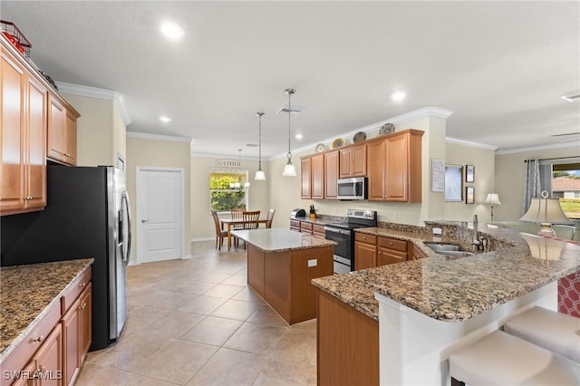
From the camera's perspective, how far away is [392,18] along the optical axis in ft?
5.84

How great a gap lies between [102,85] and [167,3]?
1820mm

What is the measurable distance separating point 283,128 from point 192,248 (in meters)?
3.94

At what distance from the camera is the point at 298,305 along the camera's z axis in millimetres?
2939

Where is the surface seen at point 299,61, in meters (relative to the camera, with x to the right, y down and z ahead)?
(0.09, -1.19, 2.38)

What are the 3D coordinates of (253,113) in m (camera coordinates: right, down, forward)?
(-0.55, -1.19, 3.95)

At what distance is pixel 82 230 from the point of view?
90.0 inches

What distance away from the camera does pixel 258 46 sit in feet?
7.02

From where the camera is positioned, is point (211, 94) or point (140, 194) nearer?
point (211, 94)

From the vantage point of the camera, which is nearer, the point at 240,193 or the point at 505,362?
the point at 505,362

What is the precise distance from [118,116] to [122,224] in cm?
170

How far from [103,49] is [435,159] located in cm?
405

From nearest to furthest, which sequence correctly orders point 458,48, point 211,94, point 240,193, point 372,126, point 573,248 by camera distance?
point 573,248
point 458,48
point 211,94
point 372,126
point 240,193

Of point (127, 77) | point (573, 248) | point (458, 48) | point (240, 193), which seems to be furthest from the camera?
point (240, 193)

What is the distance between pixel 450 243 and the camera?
9.90 ft

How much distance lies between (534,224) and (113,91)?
6.40 meters

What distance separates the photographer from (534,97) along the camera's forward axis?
322 cm

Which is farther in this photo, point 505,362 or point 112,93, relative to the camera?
point 112,93

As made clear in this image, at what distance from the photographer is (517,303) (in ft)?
4.72

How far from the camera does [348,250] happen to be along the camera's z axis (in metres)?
4.34

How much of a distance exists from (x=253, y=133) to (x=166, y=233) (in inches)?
107

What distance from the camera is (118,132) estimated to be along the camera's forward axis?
11.7 ft

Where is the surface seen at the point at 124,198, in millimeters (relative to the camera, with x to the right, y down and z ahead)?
(-1739, 62, 2773)
